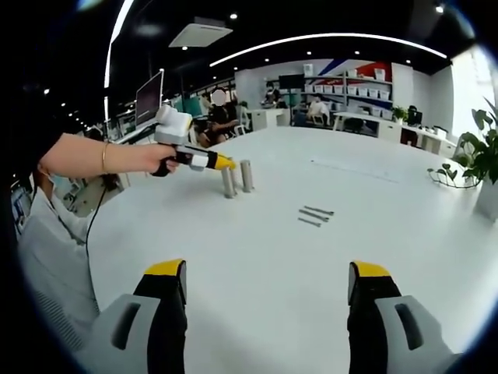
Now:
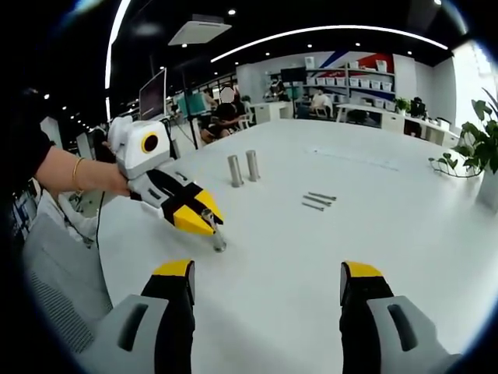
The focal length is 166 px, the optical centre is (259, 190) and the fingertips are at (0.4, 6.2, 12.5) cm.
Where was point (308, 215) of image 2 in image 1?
[304, 230]
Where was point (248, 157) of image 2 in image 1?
[242, 166]
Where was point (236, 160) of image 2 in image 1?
[229, 170]
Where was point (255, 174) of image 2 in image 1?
[249, 185]
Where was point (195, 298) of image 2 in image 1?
[187, 298]
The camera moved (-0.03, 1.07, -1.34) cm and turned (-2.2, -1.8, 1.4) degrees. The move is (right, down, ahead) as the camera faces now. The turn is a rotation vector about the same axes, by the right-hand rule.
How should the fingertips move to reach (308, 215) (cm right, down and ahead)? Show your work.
Same point in image 1: (304, 230)
Lens distortion: small
Corrected for the turn = (304, 230) rotated by (2.2, 1.8, -1.4) degrees = (310, 222)
Parallax in y = 222 - 215 = 7 px, too small to triangulate
Depth by eye ≈ 24.5 cm
Right of the camera ≈ 7.5 cm
Down from the camera ≈ 3.9 cm
From the fingertips = (right, down, depth) - fingertips = (7.5, 3.9, 24.5) - (0.4, 6.2, 12.5) = (7.1, -2.3, 12.0) cm
Would the fingertips close on that exact spot? no
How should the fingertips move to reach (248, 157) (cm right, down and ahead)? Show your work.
Same point in image 1: (242, 166)
Lens distortion: small
Corrected for the turn = (242, 166) rotated by (2.2, 1.8, -1.4) degrees = (247, 160)
Parallax in y = 160 - 157 = 3 px, too small to triangulate
Depth by eye ≈ 33.2 cm
Right of the camera ≈ -2.3 cm
Down from the camera ≈ -6.8 cm
From the fingertips = (right, down, depth) - fingertips = (-2.3, -6.8, 33.2) - (0.4, 6.2, 12.5) = (-2.7, -13.0, 20.7) cm
Would the fingertips close on that exact spot? no
